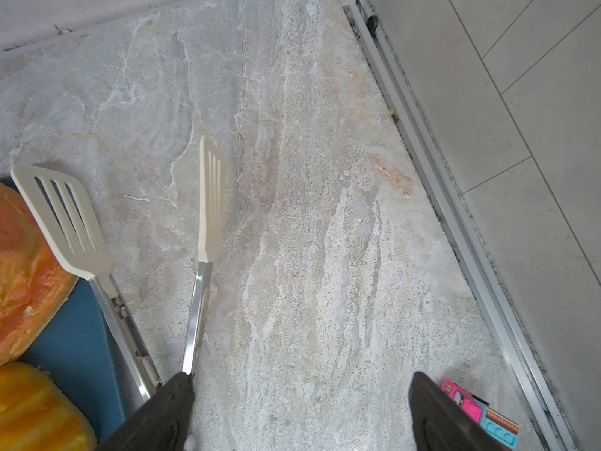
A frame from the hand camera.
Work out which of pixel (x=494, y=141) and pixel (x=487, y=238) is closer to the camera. Pixel (x=494, y=141) is in front.
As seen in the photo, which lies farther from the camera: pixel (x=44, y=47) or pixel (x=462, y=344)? Pixel (x=44, y=47) is deeper.
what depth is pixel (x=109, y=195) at That's 248 millimetres.
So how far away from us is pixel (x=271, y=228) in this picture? 250 millimetres or so.
